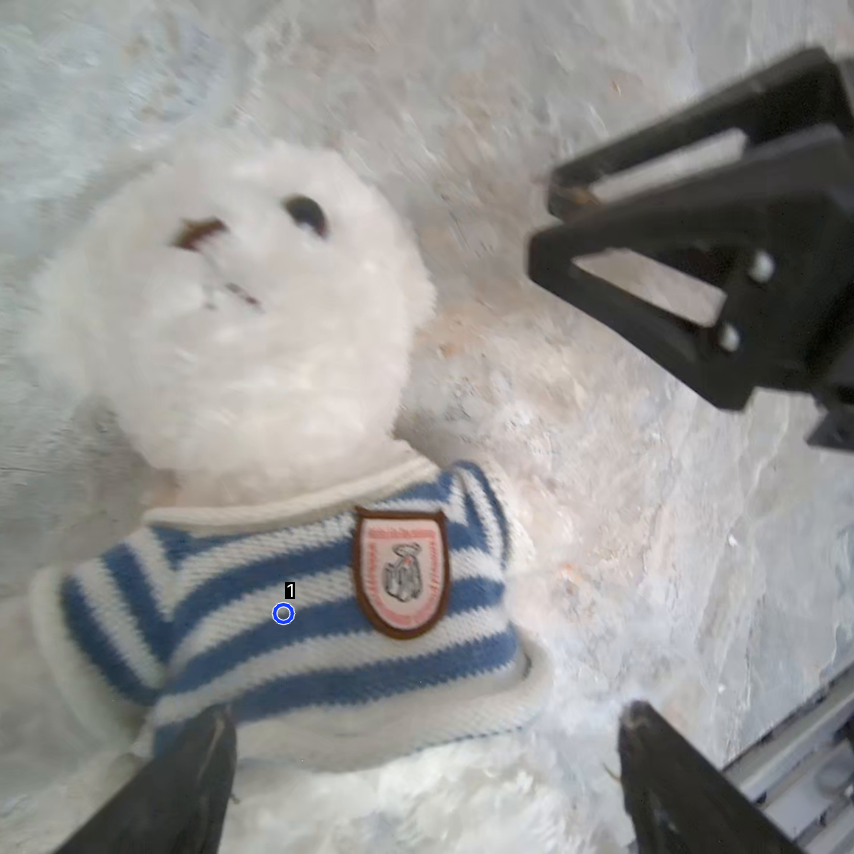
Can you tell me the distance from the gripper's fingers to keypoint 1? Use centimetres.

The gap is 5.6 cm.

